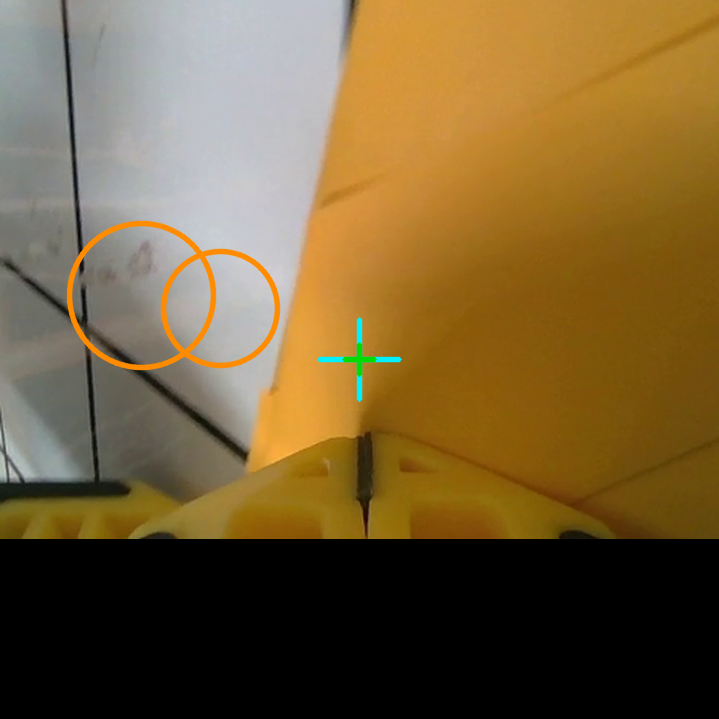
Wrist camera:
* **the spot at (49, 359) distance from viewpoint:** 20.2 cm
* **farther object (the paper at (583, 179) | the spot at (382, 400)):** the spot at (382, 400)
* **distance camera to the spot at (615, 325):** 6.6 cm
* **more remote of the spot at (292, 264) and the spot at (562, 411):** the spot at (292, 264)
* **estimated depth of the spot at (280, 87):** 9.6 cm
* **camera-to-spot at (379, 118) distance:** 8.1 cm
